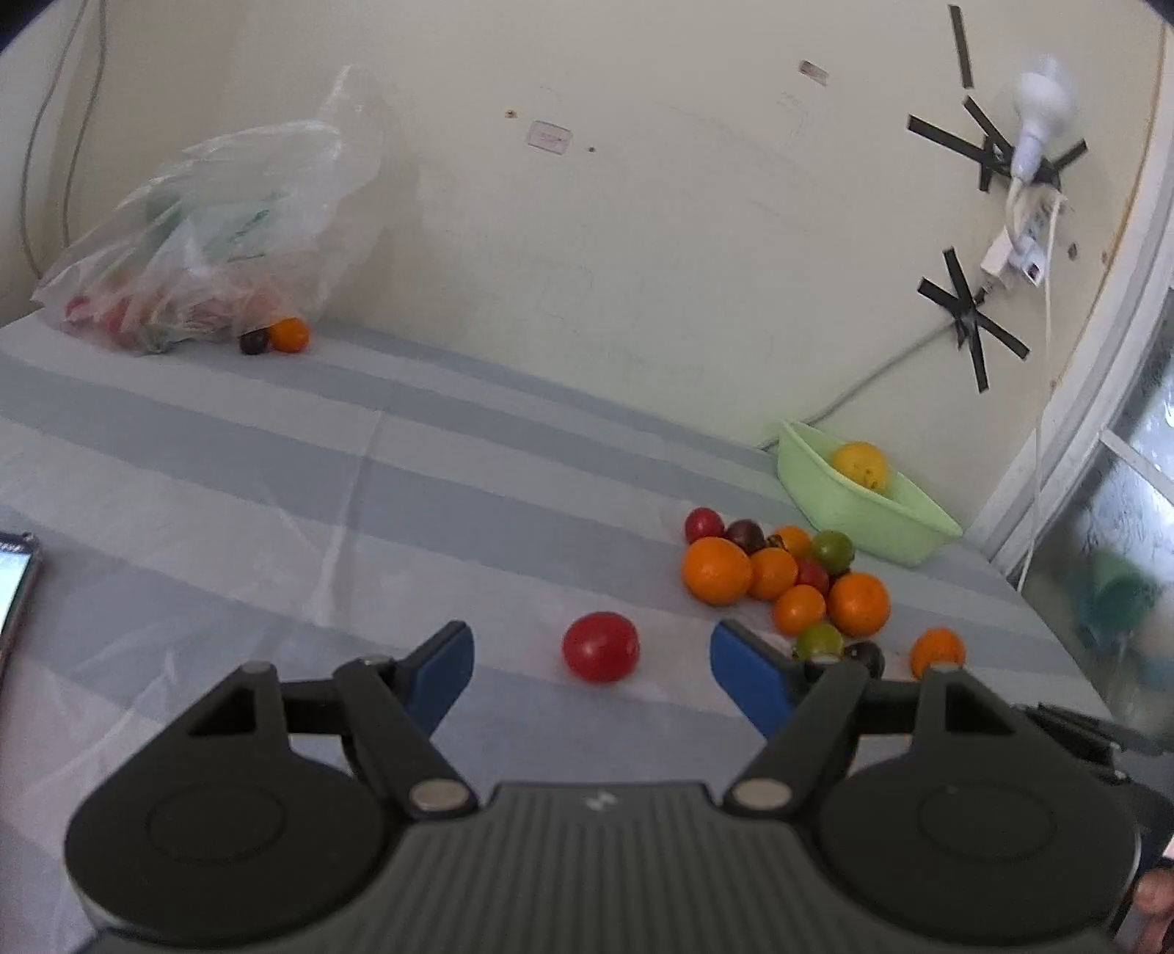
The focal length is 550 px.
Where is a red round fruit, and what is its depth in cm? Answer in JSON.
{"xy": [601, 643], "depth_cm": 20.4}
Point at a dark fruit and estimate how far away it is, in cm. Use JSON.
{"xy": [743, 528], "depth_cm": 32.2}
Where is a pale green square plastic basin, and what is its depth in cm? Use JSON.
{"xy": [902, 525], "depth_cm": 41.3}
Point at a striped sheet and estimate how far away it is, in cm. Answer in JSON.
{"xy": [221, 508], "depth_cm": 20.7}
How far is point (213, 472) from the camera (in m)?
0.220
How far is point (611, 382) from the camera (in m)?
0.532
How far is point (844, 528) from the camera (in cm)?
42.4
